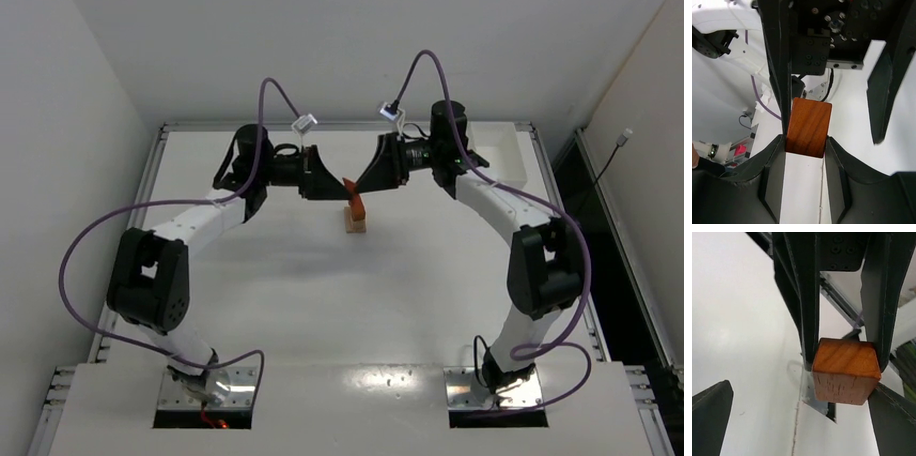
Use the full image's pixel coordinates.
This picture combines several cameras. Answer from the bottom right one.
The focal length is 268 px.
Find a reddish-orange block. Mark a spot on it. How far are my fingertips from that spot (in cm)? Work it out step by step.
Where the fingertips would meet: pixel (797, 387), depth ≈ 14.9 cm
Reddish-orange block: pixel (845, 369), depth ≈ 11.7 cm
Ahead = object depth - fingertip depth = 11.7 - 14.9 = -3.2 cm
Right of the fingertips ≈ 2.2 cm
Down from the fingertips ≈ -1.2 cm
Total distance = sqrt(ahead^2 + right^2 + down^2) = sqrt((-3.2)^2 + 2.2^2 + (-1.2)^2) = 4.1 cm
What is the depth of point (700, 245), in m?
0.51
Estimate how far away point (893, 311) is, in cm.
13.5
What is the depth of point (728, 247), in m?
0.57
